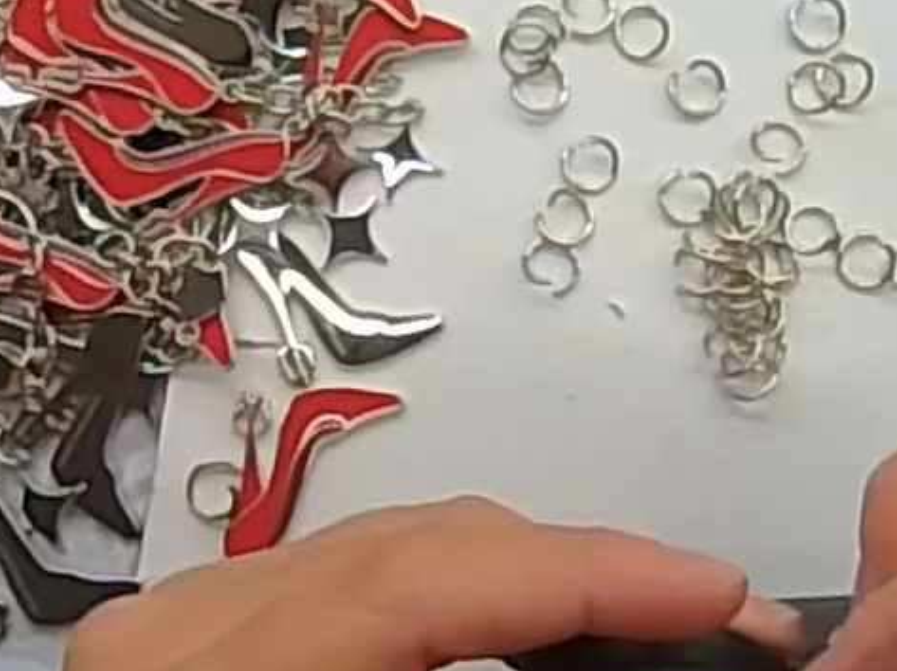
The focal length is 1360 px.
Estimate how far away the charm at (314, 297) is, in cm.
28.9
